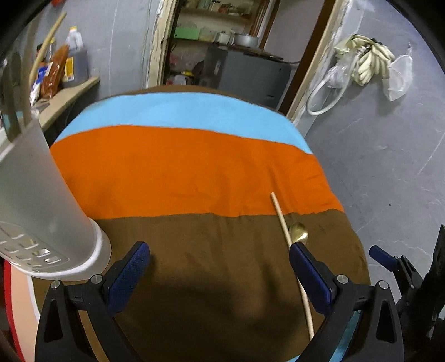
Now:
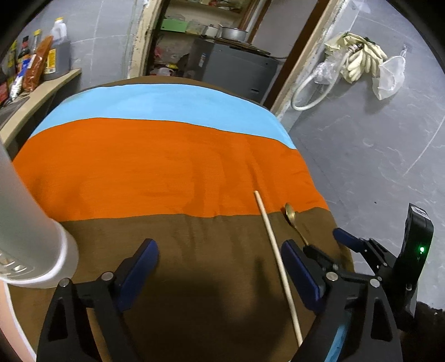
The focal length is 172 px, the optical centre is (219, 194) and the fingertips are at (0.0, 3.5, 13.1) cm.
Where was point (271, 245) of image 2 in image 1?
[287, 244]
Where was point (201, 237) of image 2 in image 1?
[227, 235]
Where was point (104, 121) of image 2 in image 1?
[129, 128]
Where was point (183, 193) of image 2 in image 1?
[210, 195]
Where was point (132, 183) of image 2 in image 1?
[161, 185]
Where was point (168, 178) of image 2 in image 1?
[193, 181]
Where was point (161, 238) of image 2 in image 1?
[189, 235]
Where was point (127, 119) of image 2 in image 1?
[151, 126]
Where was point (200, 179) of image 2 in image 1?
[223, 181]
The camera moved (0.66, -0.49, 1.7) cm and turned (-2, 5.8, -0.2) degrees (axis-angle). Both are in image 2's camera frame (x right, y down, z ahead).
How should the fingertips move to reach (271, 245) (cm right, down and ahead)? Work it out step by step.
In image 1: (287, 244)
Lens distortion: too large to triangulate
Depth by eye ≈ 16.9 cm
Right of the camera ≈ 5.5 cm
Down from the camera ≈ 5.4 cm
Offset = (right, down, depth) - fingertips = (5.5, 5.4, 16.9) - (0.0, 3.5, 13.1) = (5.5, 1.9, 3.8) cm
If I closed now, would that point be between the fingertips? no
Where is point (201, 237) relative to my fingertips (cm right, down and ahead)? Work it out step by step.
In image 1: (227, 235)
Lens distortion: small
Corrected for the turn = (227, 235) rotated by (2, -5.8, 0.2) degrees = (209, 229)
Shift in x = 209 - 201 = 8 px, too small to triangulate
Depth by eye ≈ 15.2 cm
Right of the camera ≈ -1.7 cm
Down from the camera ≈ 4.0 cm
Offset = (right, down, depth) - fingertips = (-1.7, 4.0, 15.2) - (0.0, 3.5, 13.1) = (-1.7, 0.5, 2.1) cm
If I closed now, would that point be between the fingertips? no
